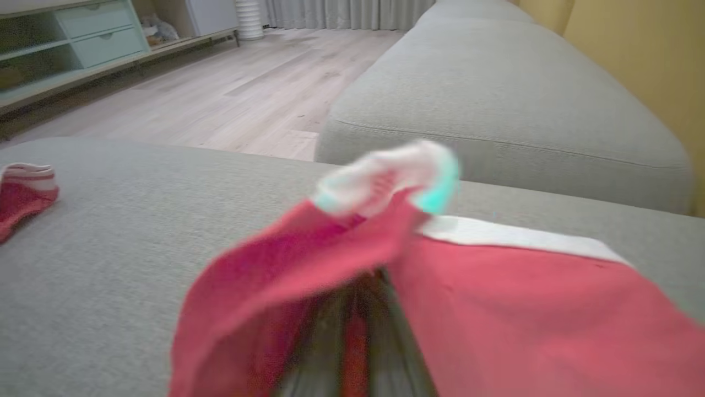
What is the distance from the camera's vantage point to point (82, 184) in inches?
9.33

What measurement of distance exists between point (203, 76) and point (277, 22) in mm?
1962

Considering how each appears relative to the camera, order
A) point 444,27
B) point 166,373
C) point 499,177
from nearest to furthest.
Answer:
1. point 166,373
2. point 499,177
3. point 444,27

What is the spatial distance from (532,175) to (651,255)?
221 millimetres

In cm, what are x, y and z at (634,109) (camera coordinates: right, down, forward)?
(44.1, -17.5, 40.4)

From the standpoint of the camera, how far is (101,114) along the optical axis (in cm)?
140.1

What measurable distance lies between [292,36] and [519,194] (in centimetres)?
328.6

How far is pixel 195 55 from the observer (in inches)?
89.91

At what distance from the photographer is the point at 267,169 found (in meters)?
0.255

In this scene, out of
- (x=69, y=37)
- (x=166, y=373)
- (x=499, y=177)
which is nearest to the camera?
(x=166, y=373)

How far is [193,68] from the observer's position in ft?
6.443

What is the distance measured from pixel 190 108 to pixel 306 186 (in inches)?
59.79

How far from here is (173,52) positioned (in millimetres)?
2404

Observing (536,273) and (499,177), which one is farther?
(499,177)

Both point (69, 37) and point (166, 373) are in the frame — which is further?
point (69, 37)

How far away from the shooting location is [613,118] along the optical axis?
373 mm

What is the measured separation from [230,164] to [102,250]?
0.128 m

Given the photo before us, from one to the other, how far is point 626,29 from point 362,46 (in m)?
2.117

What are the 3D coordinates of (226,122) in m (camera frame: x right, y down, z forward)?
(-0.583, -0.455, 1.245)

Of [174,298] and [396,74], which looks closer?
[174,298]

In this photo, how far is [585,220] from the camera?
195 mm

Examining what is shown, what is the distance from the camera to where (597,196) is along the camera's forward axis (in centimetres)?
34.4

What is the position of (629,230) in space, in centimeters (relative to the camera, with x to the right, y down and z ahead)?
(19.7, 0.7, 18.6)
